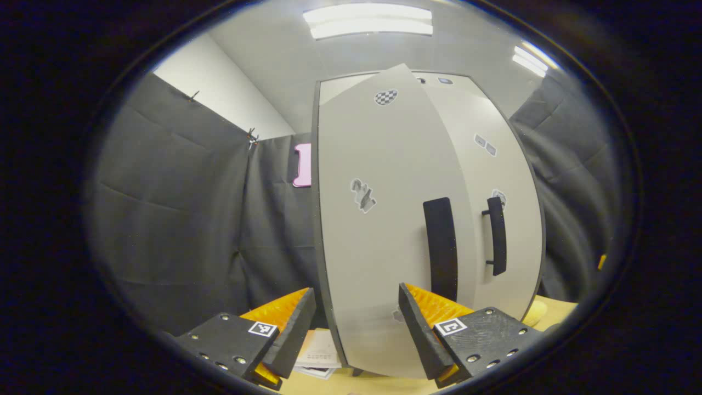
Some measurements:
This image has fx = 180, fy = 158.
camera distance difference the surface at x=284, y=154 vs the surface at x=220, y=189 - 0.302 metres
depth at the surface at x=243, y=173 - 1.048 metres
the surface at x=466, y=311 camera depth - 0.071 metres
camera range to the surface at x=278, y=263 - 0.847 metres
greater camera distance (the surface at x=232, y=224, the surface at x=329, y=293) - The surface at x=232, y=224
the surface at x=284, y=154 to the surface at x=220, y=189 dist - 0.516 metres
